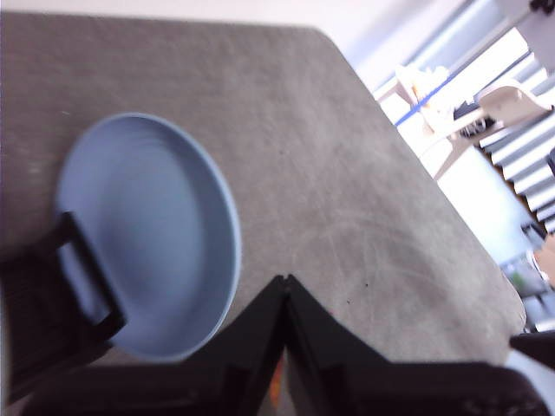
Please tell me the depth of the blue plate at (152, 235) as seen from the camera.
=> 34.9 cm
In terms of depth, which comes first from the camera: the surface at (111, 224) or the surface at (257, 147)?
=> the surface at (111, 224)
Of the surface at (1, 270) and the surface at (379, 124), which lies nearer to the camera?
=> the surface at (1, 270)
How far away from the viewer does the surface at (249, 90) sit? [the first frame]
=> 67.5 cm
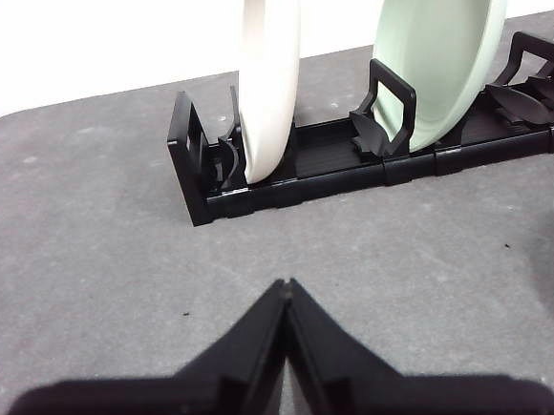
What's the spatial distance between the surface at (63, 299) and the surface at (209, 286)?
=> 10.7 cm
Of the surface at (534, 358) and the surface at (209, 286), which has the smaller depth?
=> the surface at (534, 358)
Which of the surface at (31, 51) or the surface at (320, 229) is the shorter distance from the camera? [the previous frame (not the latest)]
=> the surface at (31, 51)
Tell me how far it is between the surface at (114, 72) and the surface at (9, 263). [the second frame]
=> 44.3 cm
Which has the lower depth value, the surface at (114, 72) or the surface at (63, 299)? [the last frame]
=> the surface at (63, 299)
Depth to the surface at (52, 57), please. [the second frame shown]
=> 68.9 cm
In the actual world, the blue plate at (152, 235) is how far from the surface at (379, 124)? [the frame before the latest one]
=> 64.8 cm
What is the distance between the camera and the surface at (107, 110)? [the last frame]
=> 65.4 cm
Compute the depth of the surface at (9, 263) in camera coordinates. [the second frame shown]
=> 36.3 cm
